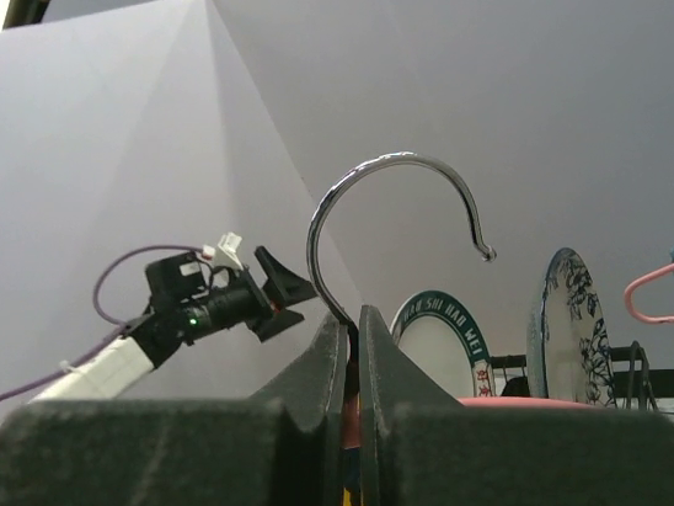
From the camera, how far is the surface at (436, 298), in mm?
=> 539 millimeters.
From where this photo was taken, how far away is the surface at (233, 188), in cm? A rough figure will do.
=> 101 centimeters.
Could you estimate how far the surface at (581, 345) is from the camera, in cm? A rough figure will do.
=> 47 centimeters.
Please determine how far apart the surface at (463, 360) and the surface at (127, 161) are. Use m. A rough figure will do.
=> 0.68 meters.
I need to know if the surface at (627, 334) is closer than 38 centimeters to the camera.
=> No.
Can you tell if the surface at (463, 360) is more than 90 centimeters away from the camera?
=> No.
